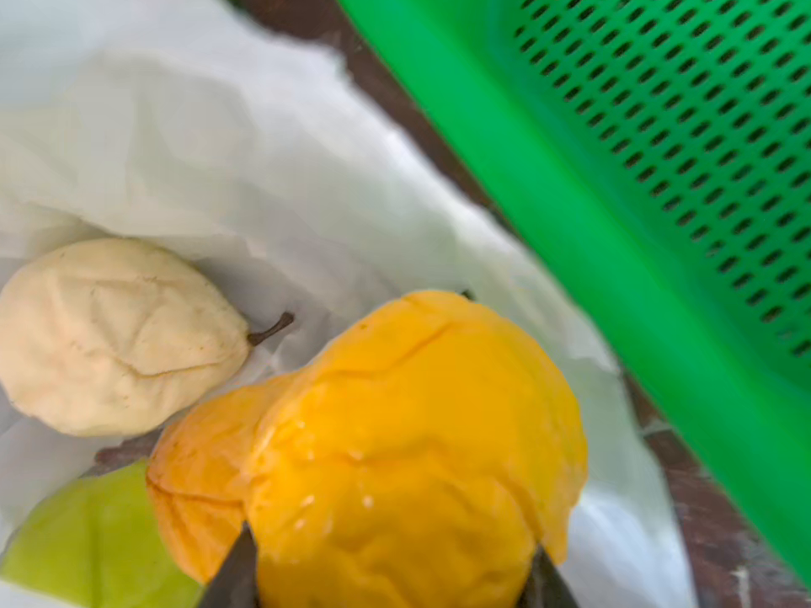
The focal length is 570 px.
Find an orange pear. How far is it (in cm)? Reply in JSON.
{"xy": [408, 494], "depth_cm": 7.2}
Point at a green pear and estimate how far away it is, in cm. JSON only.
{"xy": [98, 557], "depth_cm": 18.6}
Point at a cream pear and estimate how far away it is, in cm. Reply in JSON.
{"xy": [119, 338], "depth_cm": 20.0}
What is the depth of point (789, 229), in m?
0.193
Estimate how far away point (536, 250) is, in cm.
12.6
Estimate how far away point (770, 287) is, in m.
0.192
